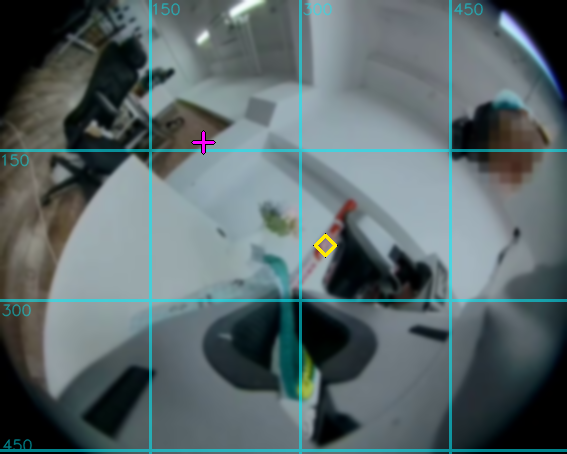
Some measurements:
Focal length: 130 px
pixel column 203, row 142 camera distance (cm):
144.8
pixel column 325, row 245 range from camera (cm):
14.3
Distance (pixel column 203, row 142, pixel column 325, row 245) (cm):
203.8
